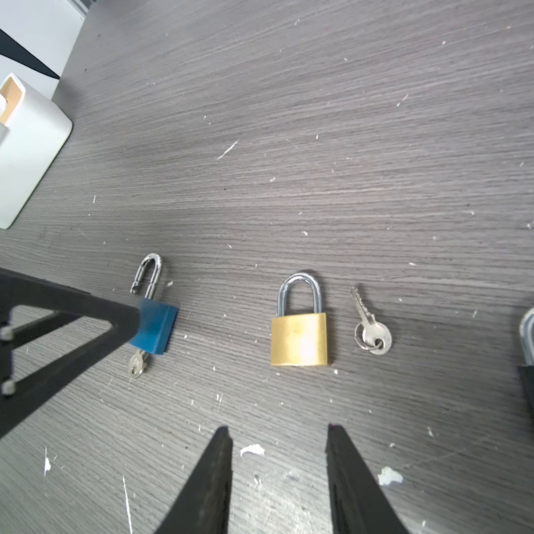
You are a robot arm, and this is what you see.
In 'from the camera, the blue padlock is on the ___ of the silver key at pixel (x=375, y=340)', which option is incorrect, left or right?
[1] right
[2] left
1
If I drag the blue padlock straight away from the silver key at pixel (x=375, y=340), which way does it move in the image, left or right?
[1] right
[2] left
2
